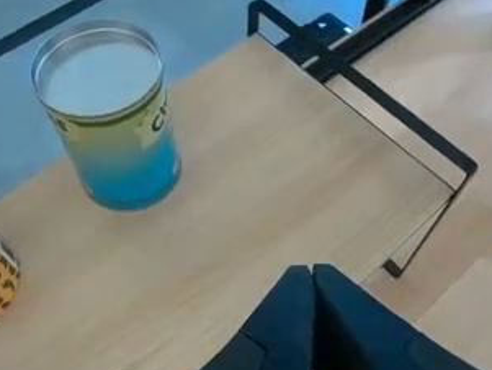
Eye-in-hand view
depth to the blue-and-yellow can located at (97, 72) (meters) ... 0.28
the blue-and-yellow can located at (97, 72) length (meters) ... 0.11
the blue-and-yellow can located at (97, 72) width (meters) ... 0.06
